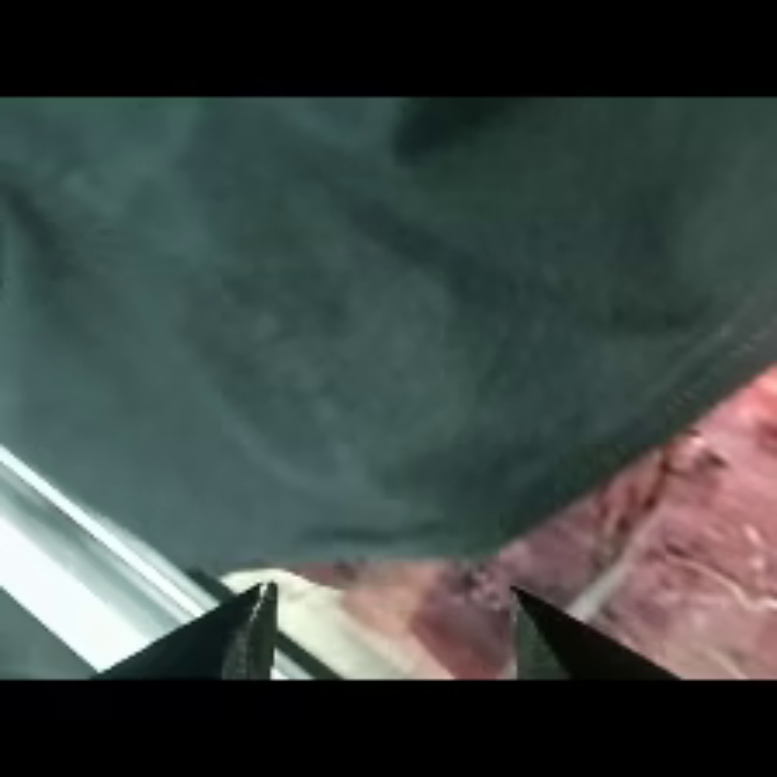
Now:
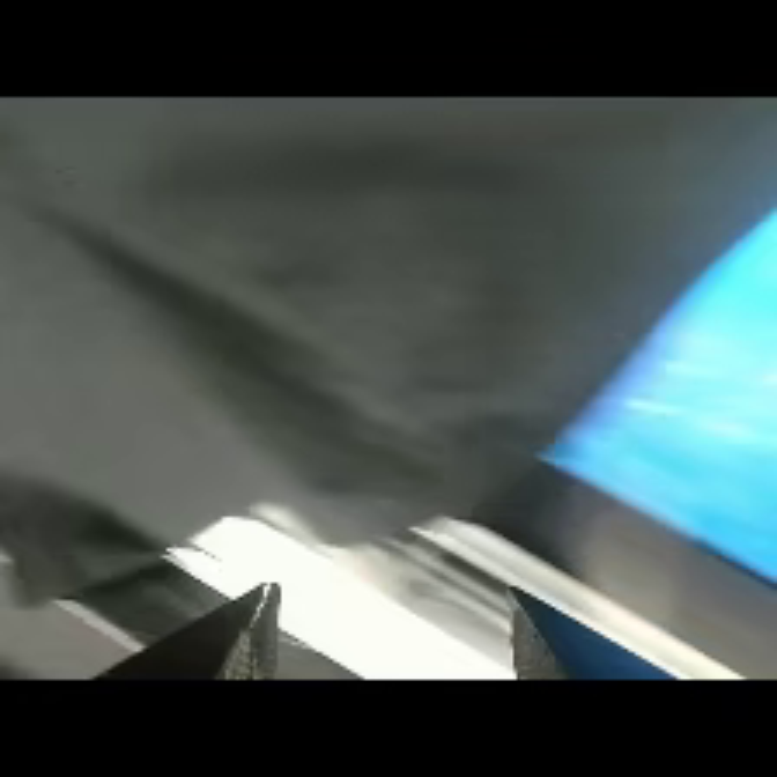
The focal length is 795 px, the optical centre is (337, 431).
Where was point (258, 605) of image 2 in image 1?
on the gripper
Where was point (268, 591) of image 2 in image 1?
on the gripper
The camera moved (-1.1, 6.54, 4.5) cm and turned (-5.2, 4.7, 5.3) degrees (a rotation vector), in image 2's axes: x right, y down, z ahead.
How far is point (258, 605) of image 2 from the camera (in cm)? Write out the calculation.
Same point in image 1: it moves with the camera, so can't triangulate
Depth ≈ 14.4 cm
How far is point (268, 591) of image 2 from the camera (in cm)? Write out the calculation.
Same point in image 1: it moves with the camera, so can't triangulate
Depth ≈ 15.4 cm
